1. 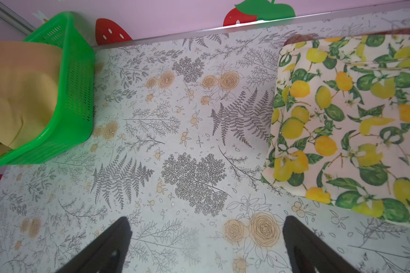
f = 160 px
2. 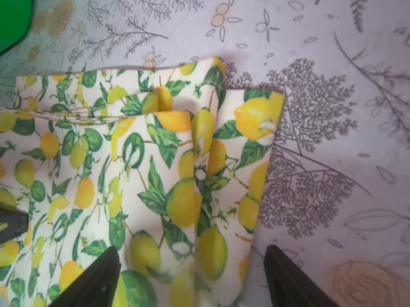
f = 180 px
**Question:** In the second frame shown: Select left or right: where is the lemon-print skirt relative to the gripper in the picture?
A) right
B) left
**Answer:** B

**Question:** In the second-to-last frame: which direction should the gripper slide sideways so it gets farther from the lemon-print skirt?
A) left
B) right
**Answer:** A

